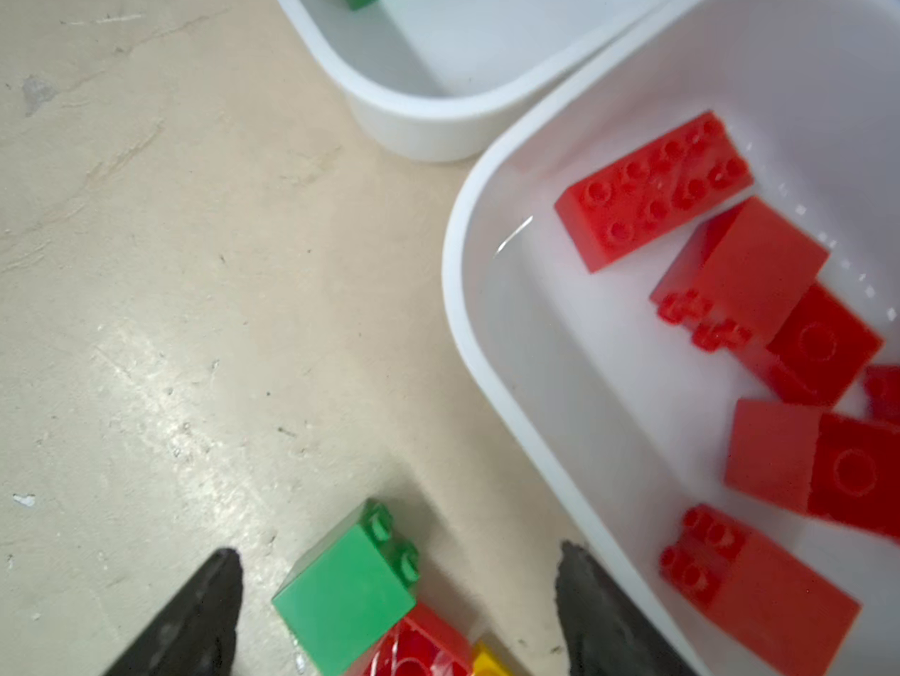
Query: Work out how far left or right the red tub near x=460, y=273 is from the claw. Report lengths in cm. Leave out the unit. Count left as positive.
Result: -1.9
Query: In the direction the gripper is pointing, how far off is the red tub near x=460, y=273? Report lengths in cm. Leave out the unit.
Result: 6.6
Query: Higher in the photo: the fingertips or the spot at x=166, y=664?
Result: the fingertips
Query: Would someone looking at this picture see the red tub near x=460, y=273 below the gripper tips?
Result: no
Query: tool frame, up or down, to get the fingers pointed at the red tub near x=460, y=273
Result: up
